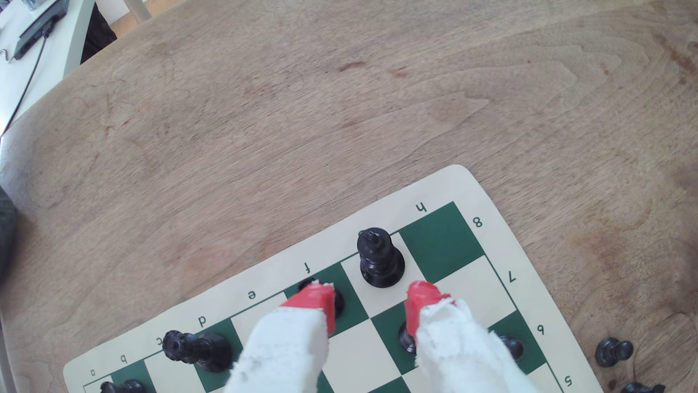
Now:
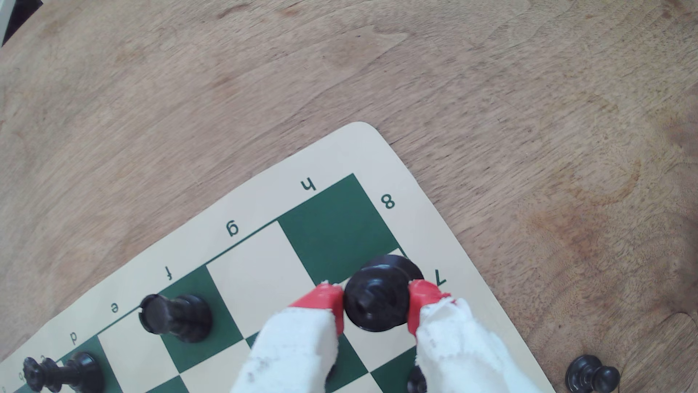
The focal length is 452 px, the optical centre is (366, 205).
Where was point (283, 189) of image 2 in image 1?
[402, 210]
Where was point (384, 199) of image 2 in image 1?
[475, 220]
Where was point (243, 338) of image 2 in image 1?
[369, 318]
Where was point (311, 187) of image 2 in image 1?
[423, 209]
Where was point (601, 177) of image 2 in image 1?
[622, 210]
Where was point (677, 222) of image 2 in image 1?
[679, 245]
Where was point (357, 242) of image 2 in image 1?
[456, 249]
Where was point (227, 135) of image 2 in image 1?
[356, 166]
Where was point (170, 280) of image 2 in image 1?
[308, 273]
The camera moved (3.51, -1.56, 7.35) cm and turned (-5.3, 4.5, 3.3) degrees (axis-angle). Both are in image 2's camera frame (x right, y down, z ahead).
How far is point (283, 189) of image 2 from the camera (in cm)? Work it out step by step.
Match in image 1: (402, 210)
Lens distortion: small
With the camera's turn undone = (402, 210) rotated by (5.3, -4.5, -3.3) degrees = (366, 167)
Parallax in x = 366 − 283 = 83 px
Pixels from centre = 366 − 366 = 0 px
Depth = (focal length × move right − pixels from centre × move ahead) / parallax = (452 × 3.51 − 0 × 7.35) / 83 = (1586.52 − 0) / 83 = 1586.52 / 83 = 19.1 cm
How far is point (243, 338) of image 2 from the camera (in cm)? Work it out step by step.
Match in image 1: (369, 318)
Lens distortion: too large to triangulate
Depth ≈ 17.2 cm
